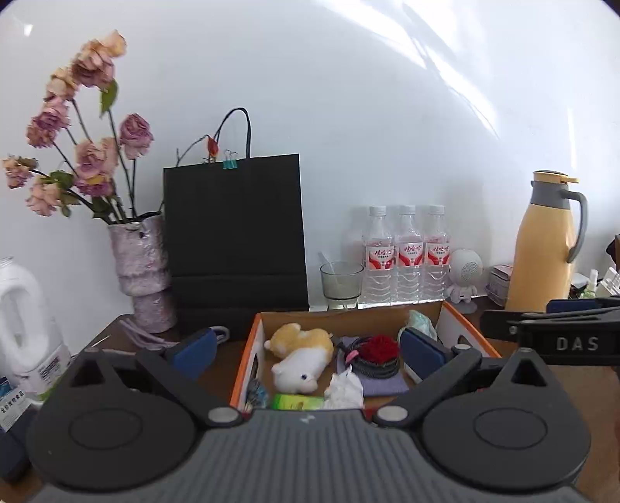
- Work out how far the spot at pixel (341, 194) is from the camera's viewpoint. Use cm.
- Estimated at 55.8 cm.
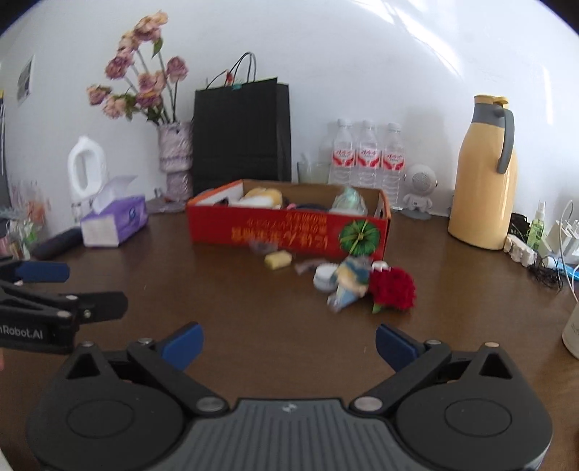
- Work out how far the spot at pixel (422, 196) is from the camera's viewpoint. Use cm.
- Estimated at 58.9 cm.
